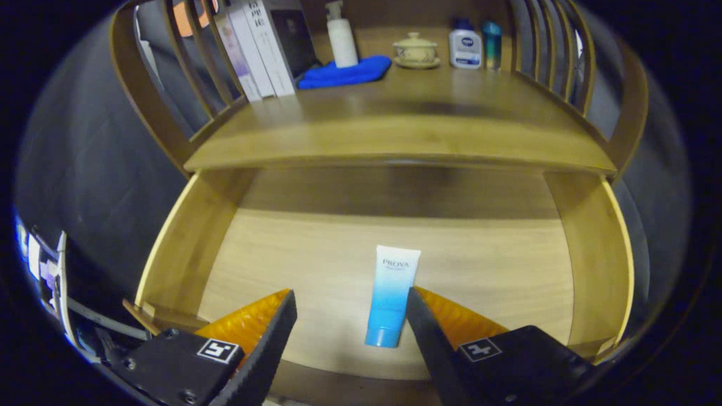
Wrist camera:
How far does the camera sit from the spot at (336, 252) (mm)? The spot at (336, 252) sits 255 millimetres from the camera.
How far does the camera sit from the spot at (411, 361) (mm)? The spot at (411, 361) sits 168 millimetres from the camera.
How far does the camera sit from the spot at (249, 248) (mm)? The spot at (249, 248) sits 272 millimetres from the camera.
How far does the camera sit from the spot at (188, 281) (mm)? The spot at (188, 281) sits 216 millimetres from the camera.
